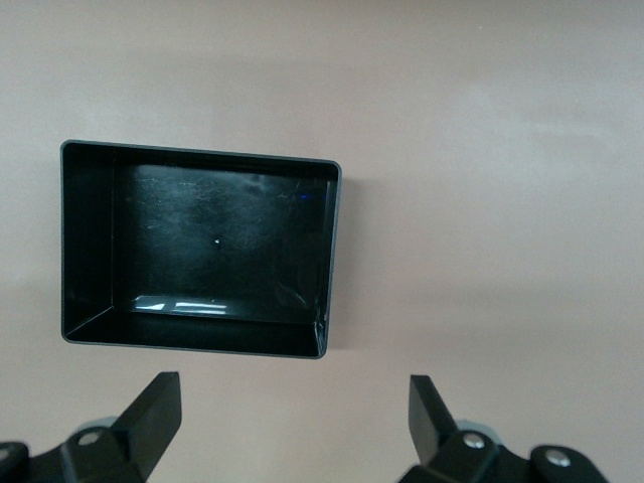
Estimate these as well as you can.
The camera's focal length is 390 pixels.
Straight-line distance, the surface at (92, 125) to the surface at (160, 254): 202 mm.
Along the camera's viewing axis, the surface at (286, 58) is 534 mm out.
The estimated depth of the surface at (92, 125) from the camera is 539 mm.
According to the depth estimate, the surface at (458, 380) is 599 mm from the camera.
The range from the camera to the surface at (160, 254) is 564 mm.
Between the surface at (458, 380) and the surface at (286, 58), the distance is 538 mm.
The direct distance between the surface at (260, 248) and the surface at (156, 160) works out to 186 mm.
